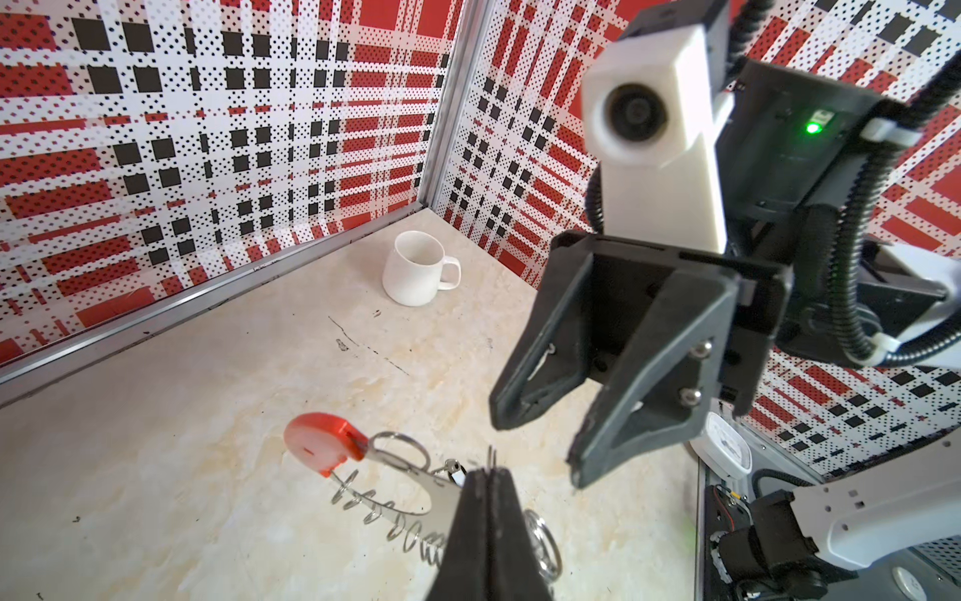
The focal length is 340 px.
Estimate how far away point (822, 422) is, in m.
0.63
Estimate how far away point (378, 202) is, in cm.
70.4
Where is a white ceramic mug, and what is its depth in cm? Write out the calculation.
Location: (412, 278)
Opposite edges: (391, 297), (442, 246)
Size in the image = sqrt((442 - 391)**2 + (297 - 246)**2) = 72 px
Physical size ~ 11.4 cm
Depth = focal length * physical size / size in the image = 340 * 11.4 / 72 = 53.8 cm
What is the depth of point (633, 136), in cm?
11.7
